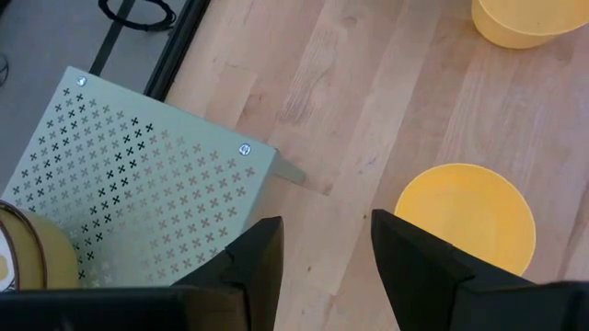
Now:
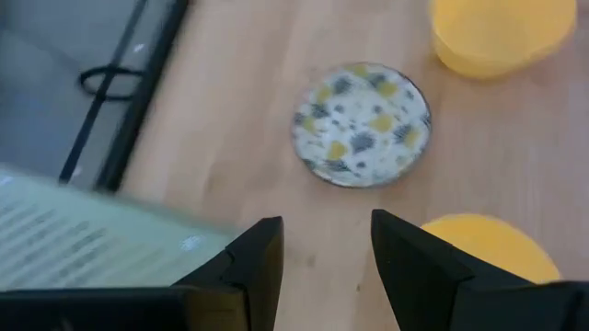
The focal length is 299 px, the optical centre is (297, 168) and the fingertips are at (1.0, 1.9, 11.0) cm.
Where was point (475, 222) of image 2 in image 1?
[470, 173]
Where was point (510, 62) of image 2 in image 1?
[540, 38]
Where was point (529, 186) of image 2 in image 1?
[529, 148]
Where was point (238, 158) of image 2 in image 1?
[272, 94]
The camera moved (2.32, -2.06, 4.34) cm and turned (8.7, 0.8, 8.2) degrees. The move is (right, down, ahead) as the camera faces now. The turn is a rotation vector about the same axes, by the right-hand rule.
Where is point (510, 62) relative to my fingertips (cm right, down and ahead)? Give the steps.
Match in image 1: (540, 38)
Lens distortion: small
With the camera's turn undone = (540, 38) rotated by (-8.7, -0.8, -8.2) degrees = (503, 60)
Parallax in x = 503 - 510 = -7 px, too small to triangulate
Estimated depth ≈ 26.6 cm
Right of the camera ≈ 19.2 cm
Down from the camera ≈ -9.6 cm
Offset = (right, down, depth) - fingertips = (19.2, -9.6, 26.6) - (1.0, 1.9, 11.0) = (18.2, -11.5, 15.6) cm
Would the fingertips close on that exact spot? no
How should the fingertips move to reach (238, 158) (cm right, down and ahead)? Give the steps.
Match in image 1: (272, 94)
Lens distortion: small
With the camera's turn undone = (272, 94) rotated by (-8.7, -0.8, -8.2) degrees = (262, 145)
Parallax in x = 262 - 238 = 24 px
Pixels from centre = 262 - 297 = -35 px
Depth = (focal length * move right - pixels from centre * move ahead) / parallax = (299 * 2.32 - (-35) * 4.34) / 24 = (693.68 - (-151.9)) / 24 = 845.58 / 24 = 35.2 cm
Right of the camera = (x - centre x) * depth / focal length = (238 - 297) * 35.2 / 299 = -6.9 cm
Down from the camera = (y - centre y) * depth / focal length = (158 - 168) * 35.2 / 299 = -1.2 cm
Offset = (right, down, depth) - fingertips = (-6.9, -1.2, 35.2) - (1.0, 1.9, 11.0) = (-7.9, -3.1, 24.2) cm
Would the fingertips close on that exact spot? no
